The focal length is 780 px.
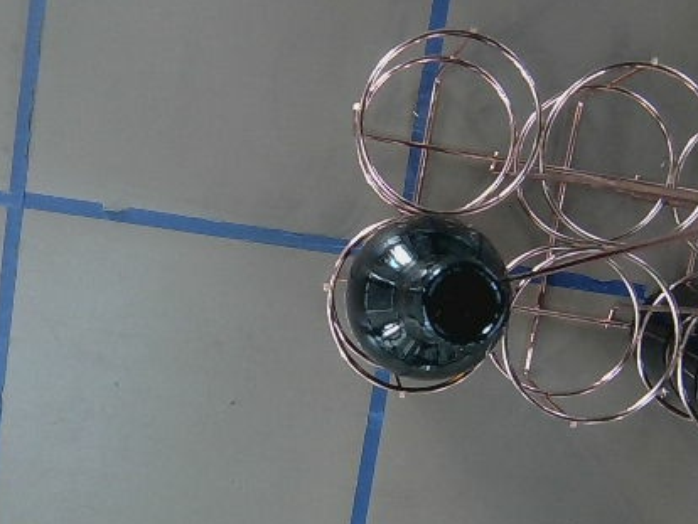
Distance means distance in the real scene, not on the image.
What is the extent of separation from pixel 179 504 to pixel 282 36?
30.5cm

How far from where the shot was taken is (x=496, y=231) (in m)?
0.489

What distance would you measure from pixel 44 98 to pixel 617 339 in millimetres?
388

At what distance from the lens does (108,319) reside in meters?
0.496

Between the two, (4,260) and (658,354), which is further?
(4,260)

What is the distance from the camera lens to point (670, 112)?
0.482 m

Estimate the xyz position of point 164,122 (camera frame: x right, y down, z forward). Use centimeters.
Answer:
(-11.4, -8.6, 48.8)

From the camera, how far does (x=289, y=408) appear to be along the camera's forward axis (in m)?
0.497

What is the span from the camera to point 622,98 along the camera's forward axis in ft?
1.585

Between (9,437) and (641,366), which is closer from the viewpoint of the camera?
(641,366)

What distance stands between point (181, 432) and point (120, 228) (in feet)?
0.447

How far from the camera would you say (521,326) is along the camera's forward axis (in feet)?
1.610

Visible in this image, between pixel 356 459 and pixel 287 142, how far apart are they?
0.207 metres

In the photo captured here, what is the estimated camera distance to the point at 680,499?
0.496 meters

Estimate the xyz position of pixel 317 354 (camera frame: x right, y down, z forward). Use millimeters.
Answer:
(-20, 59, 495)

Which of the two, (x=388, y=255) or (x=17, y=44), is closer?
(x=388, y=255)

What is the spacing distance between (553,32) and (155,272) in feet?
0.938

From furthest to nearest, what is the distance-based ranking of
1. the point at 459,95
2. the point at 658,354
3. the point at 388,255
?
1. the point at 459,95
2. the point at 658,354
3. the point at 388,255

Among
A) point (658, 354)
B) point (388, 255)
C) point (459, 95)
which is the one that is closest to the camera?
point (388, 255)

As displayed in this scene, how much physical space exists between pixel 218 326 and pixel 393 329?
20.6 centimetres

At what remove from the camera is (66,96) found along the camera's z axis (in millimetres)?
489

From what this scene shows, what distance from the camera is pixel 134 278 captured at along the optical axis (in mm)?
494

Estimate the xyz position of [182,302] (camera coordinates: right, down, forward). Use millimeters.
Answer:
(-106, 26, 495)
